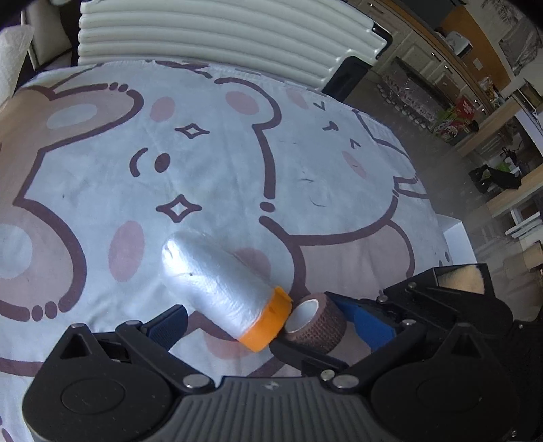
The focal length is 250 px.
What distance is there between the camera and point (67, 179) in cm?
16.9

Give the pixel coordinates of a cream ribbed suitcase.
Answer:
[210,30]

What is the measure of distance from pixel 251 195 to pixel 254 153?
2.32 inches

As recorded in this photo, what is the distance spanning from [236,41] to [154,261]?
0.33 m

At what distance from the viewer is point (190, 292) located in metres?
0.15

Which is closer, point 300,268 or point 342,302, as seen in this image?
point 342,302

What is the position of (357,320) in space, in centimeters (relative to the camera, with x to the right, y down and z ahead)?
(4.9, 4.2, 13.4)

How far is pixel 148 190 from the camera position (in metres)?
0.20

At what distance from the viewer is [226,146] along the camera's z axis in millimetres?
252

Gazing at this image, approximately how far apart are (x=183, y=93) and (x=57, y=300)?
0.878 ft

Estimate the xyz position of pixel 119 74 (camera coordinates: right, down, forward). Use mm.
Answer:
(-202, -230, 234)

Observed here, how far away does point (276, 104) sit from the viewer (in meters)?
0.32

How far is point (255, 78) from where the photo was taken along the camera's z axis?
321 mm

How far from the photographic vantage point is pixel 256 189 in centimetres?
24.2

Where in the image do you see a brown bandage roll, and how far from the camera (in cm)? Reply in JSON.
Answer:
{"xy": [317, 322], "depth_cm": 14.7}

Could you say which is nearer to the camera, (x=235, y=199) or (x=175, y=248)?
(x=175, y=248)

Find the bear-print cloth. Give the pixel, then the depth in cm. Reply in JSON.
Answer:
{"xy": [203, 153], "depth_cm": 23.6}

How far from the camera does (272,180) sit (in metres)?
0.26

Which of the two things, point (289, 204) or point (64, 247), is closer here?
point (64, 247)

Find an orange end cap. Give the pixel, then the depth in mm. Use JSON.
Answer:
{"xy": [266, 322], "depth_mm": 148}

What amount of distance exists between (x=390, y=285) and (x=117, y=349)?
0.27 meters
